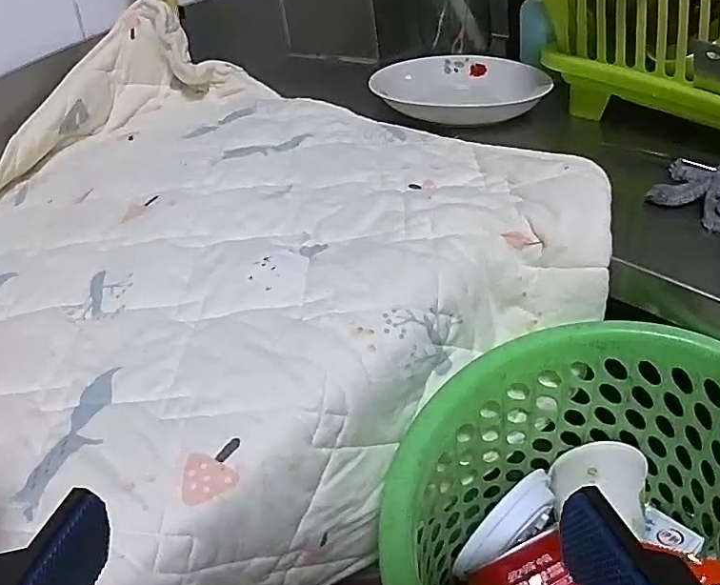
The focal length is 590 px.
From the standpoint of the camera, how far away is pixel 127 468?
0.241m

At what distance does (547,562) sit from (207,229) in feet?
0.995

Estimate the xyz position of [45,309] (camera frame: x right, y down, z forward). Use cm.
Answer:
(-20.9, 0.9, 35.0)

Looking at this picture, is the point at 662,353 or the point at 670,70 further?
the point at 670,70

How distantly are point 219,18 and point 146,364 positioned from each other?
0.598m

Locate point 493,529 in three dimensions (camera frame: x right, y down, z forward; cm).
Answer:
(8.4, 14.4, 33.4)

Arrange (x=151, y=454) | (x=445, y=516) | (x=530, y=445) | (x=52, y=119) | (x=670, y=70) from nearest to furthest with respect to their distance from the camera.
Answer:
1. (x=151, y=454)
2. (x=445, y=516)
3. (x=530, y=445)
4. (x=670, y=70)
5. (x=52, y=119)

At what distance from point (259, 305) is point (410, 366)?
0.091 meters

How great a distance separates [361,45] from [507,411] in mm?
574

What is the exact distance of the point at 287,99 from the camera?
61.2cm

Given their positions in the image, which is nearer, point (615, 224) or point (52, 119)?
point (615, 224)

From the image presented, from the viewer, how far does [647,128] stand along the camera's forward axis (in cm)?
50.8

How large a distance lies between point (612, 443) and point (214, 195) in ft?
1.133

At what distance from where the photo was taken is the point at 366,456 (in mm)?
293

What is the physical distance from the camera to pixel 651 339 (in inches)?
13.12

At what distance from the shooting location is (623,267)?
34.9cm

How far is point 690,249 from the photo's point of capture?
35.3cm

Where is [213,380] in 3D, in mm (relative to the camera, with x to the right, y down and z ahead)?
(-72, 43, 283)

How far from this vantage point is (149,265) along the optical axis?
14.76 inches

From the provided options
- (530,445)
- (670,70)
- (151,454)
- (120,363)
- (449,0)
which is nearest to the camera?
(151,454)

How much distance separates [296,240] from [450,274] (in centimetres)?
10.4

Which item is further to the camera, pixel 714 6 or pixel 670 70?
pixel 670 70

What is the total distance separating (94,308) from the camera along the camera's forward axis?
0.344 meters
